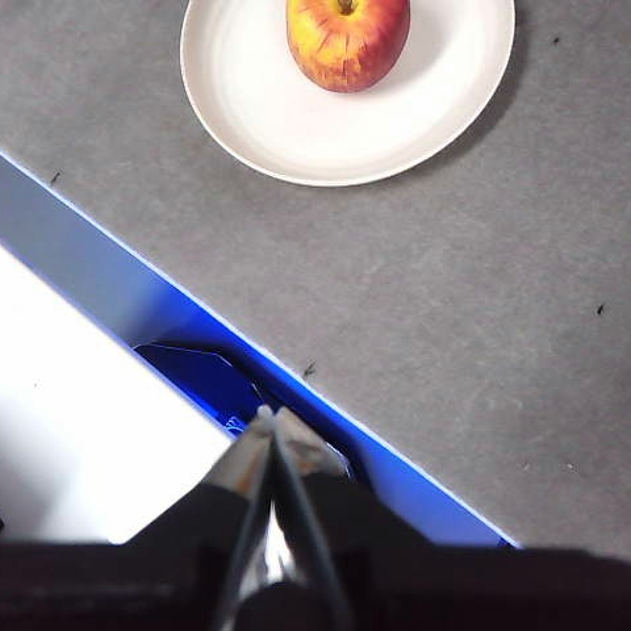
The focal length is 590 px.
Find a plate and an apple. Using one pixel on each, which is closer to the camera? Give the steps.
Plate: pixel (279, 118), depth ≈ 37.9 cm
Apple: pixel (349, 38), depth ≈ 31.7 cm
Comparison: 31.7 < 37.9
Closer: apple
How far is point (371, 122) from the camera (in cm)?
36.7
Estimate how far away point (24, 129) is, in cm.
41.6
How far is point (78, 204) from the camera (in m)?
0.40
